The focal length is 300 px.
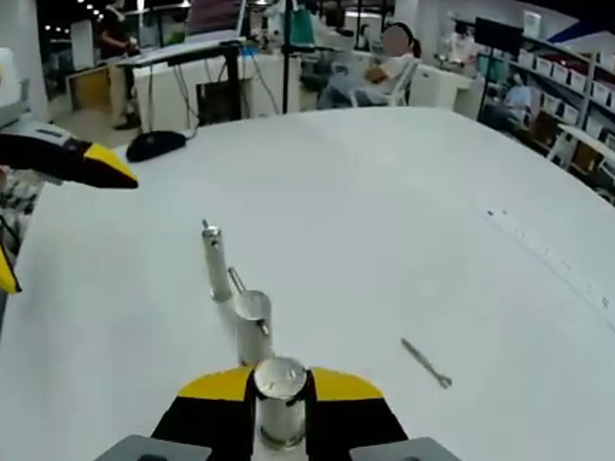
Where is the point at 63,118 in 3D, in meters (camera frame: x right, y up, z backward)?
(-3.896, 1.884, -3.455)

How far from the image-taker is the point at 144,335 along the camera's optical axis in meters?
0.191

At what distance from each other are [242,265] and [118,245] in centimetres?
13.7

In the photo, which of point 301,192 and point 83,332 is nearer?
point 83,332

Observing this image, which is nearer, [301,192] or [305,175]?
[301,192]

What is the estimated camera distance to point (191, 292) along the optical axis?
230mm

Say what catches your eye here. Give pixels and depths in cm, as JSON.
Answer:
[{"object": "end metal pin", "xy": [279, 413], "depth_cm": 10.8}]

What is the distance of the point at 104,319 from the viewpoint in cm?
19.4

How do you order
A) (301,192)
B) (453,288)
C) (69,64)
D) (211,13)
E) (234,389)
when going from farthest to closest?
1. (69,64)
2. (211,13)
3. (301,192)
4. (453,288)
5. (234,389)

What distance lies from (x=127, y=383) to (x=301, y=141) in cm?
45.8

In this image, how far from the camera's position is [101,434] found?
122 millimetres

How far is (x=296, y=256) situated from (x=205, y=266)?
0.274 feet

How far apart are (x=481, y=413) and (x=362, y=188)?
0.302 m

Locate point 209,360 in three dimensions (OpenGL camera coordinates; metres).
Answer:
(-0.064, -0.089, -0.183)

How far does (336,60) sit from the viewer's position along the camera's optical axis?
8.958ft

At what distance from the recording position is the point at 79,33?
10.491ft

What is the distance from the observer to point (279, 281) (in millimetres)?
251

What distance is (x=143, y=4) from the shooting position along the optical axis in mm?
3519
